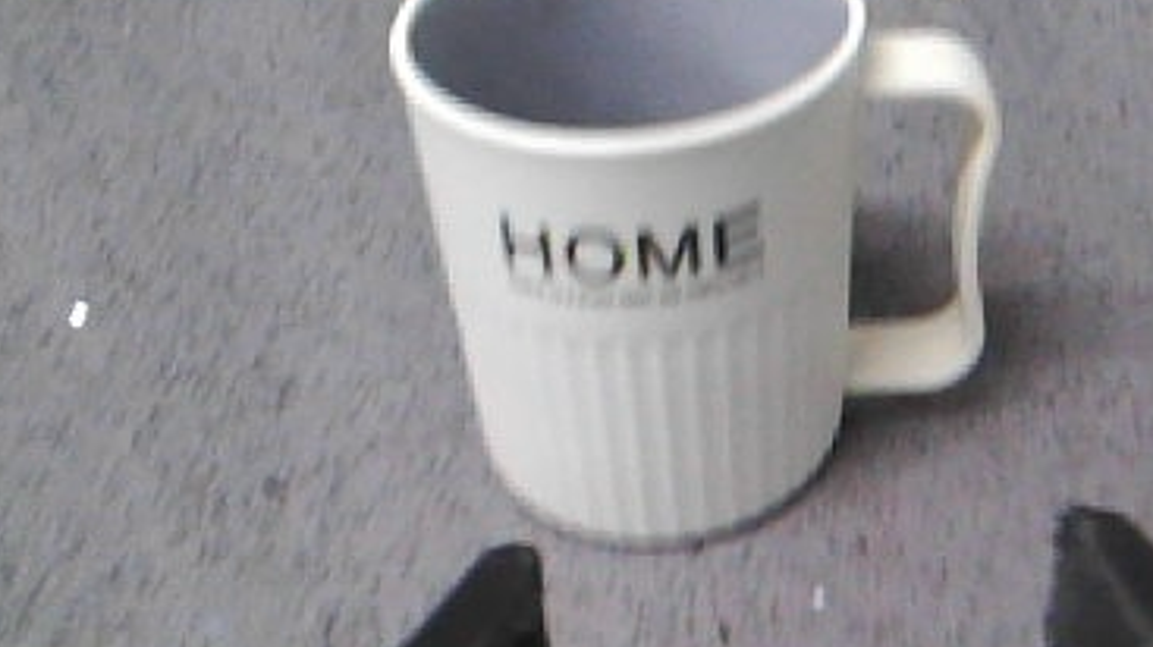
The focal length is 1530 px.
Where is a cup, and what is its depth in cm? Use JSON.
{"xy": [633, 240], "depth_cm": 24.6}
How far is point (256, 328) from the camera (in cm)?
35.0
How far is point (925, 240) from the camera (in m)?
0.37
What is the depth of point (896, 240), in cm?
36.9
